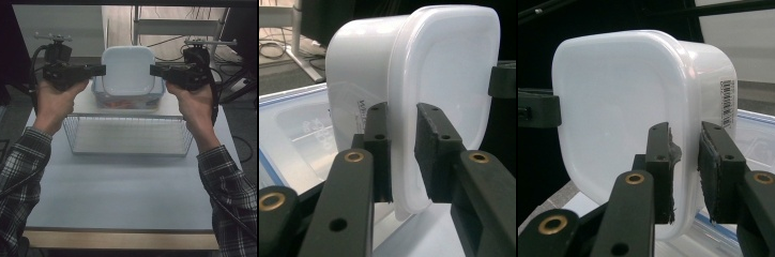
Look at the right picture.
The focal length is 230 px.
Q: the depth at the barcode label seen at 727,101?
1) 7 centimeters
2) 13 centimeters
A: 2
Q: please estimate depth for the spot at 556,29
1) 107 centimeters
2) 194 centimeters
3) 60 centimeters
4) 33 centimeters
A: 1
Q: nearer the camera? the spot at 748,109 or the spot at 726,98
1) the spot at 748,109
2) the spot at 726,98
A: 2
